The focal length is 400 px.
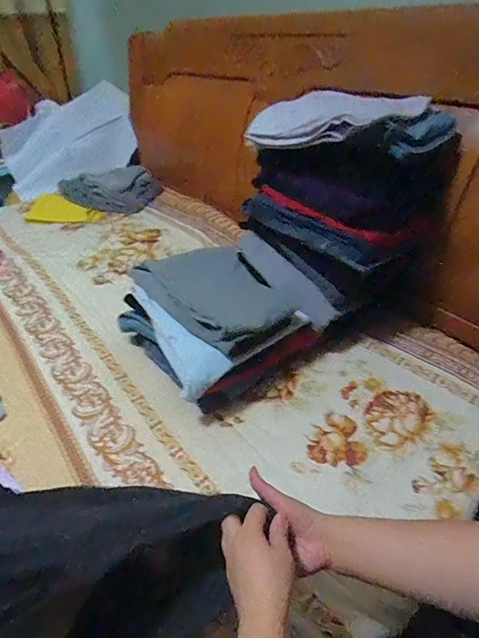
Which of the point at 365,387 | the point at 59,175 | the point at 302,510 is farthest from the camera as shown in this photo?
the point at 59,175

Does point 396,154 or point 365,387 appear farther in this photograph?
point 365,387

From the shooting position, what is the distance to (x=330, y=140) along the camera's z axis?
2.472 ft

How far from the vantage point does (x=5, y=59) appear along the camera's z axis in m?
1.840

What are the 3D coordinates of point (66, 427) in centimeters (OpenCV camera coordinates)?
(-31.9, 19.9, 74.1)

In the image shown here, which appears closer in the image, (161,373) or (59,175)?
(161,373)

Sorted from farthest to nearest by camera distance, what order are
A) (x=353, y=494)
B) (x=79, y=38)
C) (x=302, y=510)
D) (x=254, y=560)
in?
1. (x=79, y=38)
2. (x=353, y=494)
3. (x=302, y=510)
4. (x=254, y=560)

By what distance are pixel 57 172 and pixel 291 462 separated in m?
1.642

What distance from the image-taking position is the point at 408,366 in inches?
32.87

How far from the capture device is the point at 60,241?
4.285 ft

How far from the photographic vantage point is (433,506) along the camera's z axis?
611 millimetres

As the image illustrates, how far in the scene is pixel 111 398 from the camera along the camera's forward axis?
0.790m

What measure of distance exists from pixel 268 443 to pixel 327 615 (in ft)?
0.847

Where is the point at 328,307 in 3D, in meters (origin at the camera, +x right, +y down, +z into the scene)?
(0.189, -0.025, 0.855)

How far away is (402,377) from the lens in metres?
0.808

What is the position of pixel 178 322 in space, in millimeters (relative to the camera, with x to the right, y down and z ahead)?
(-119, 8, 776)

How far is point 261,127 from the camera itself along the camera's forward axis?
2.943 feet

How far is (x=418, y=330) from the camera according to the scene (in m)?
0.946

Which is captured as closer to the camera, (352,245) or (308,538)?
(308,538)

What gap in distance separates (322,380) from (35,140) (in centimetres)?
173.7

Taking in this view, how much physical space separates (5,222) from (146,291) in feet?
3.162

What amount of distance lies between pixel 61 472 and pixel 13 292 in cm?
60.8

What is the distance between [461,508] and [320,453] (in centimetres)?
22.1
